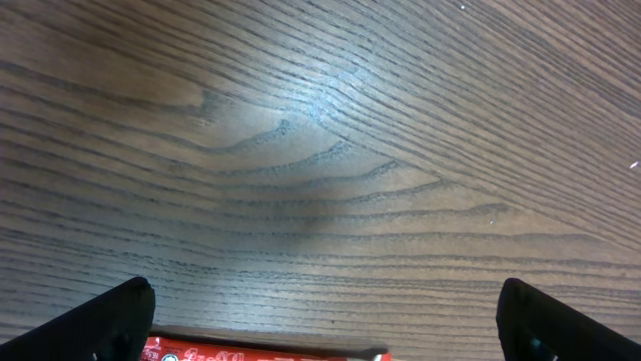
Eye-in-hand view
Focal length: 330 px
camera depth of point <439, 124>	17.5 cm.
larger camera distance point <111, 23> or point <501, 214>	Point <501, 214>.
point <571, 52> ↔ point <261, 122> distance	18.1 cm.
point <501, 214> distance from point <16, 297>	25.8 cm.
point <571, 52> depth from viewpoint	18.5 cm.
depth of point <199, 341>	17.2 cm.
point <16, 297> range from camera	14.4 cm.
